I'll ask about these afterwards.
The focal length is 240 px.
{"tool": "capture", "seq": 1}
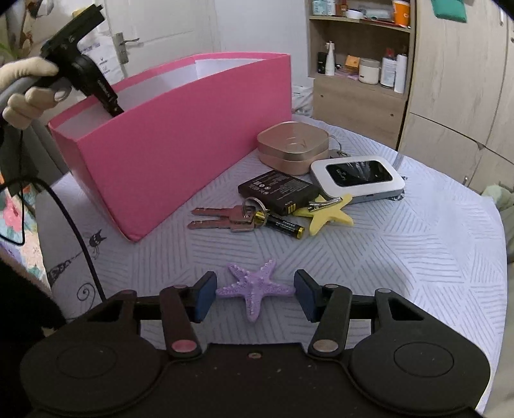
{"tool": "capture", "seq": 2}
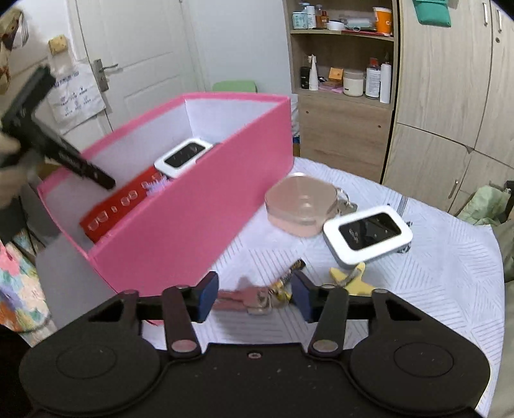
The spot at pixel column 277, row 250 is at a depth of 25.6cm.
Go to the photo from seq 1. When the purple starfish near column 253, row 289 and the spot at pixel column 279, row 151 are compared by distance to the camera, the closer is the purple starfish near column 253, row 289.
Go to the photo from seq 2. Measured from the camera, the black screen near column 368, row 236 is 23.7cm away.
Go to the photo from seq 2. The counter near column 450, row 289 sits 18.4cm from the camera.
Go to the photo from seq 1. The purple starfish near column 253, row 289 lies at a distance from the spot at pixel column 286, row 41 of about 153.3cm.
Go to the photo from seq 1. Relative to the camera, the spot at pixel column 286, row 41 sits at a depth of 114.6cm.
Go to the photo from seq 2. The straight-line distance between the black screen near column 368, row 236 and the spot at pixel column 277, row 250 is 10.1cm.
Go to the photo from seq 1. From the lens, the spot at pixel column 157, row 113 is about 16.7cm away.
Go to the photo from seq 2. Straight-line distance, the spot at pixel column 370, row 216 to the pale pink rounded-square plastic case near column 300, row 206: 8.4cm.
